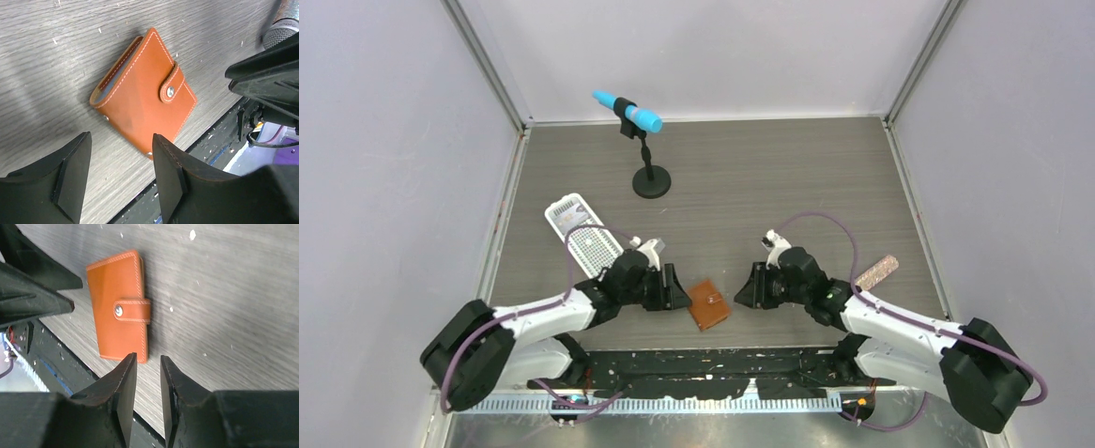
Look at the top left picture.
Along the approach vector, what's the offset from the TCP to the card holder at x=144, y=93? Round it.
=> Around 4 cm.
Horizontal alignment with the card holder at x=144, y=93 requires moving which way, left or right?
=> Right.
